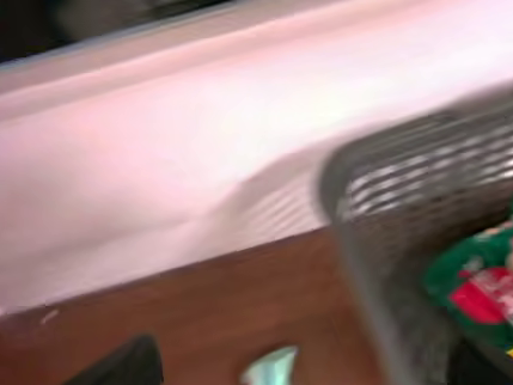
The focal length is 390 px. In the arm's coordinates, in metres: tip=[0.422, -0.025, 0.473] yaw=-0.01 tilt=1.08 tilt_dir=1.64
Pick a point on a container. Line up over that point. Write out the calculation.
Container: pixel (410, 162)
Going straight down, the gripper lands: below the picture
Gap right in the picture ≈ 0.077 m
Gap up in the picture ≈ 0.282 m
Picture right, in the arm's axes = (cos(yaw), sin(yaw)) = (cos(-0.01), sin(-0.01)) = (1.000, -0.010)
Picture up, in the arm's axes = (-sin(yaw), cos(yaw)) = (0.010, 1.000)
Move = gap right × picture right + gap up × picture up = 0.077 × (1.000, -0.010) + 0.282 × (0.010, 1.000) = (0.080, 0.281) m
Target = tip + move = (0.422, -0.025) + (0.080, 0.281) = (0.502, 0.256) m
Distance to move = √(0.080² + 0.281²) = 0.292 m
Lined up before the move (within 0.02 m)? 0.292 ≥ 0.02, so no
